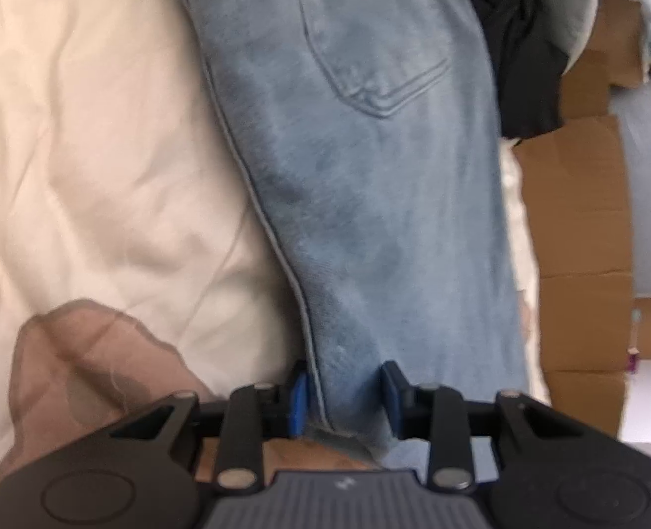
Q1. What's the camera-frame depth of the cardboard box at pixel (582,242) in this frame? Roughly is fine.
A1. 66 cm

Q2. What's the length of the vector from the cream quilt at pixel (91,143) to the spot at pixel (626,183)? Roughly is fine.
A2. 86 cm

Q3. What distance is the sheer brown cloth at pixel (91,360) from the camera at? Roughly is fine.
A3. 11 cm

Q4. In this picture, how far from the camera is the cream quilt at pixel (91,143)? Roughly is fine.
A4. 12 cm

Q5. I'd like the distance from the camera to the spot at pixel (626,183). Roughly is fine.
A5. 56 cm

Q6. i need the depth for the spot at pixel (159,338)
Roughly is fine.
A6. 14 cm

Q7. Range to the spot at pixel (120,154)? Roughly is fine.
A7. 13 cm

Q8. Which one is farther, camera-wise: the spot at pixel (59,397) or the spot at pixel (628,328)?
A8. The spot at pixel (628,328)

